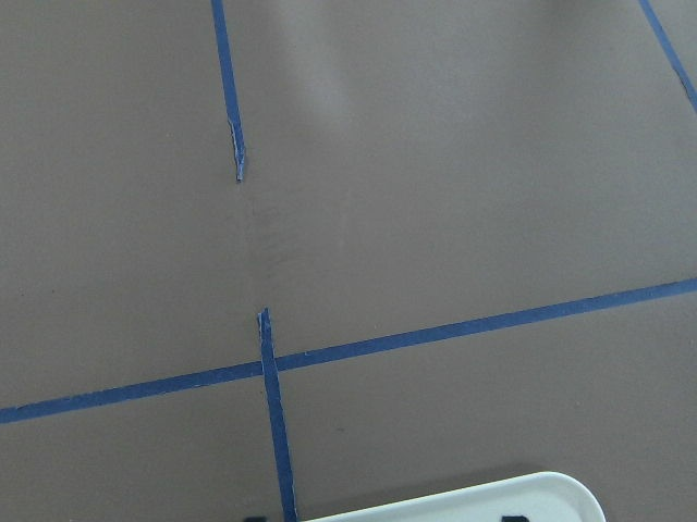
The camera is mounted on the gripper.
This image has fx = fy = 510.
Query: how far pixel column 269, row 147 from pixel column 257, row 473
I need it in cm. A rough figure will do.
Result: 24 centimetres
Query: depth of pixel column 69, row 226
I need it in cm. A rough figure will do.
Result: 38 centimetres
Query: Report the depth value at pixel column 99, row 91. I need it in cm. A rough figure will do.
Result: 42 centimetres
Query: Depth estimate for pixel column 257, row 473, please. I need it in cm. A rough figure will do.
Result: 33 centimetres
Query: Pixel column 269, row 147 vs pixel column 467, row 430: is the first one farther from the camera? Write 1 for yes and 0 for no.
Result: 1
